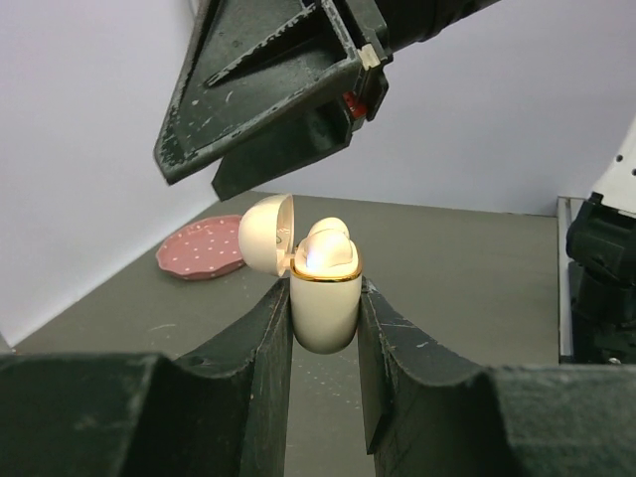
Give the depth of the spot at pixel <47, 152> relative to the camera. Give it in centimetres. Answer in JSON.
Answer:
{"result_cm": 61.0}
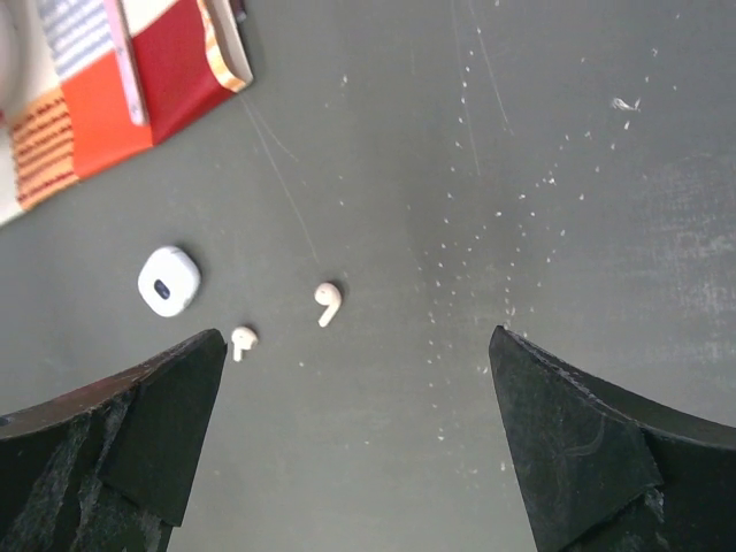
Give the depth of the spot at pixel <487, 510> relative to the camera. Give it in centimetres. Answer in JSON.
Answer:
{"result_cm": 29.0}
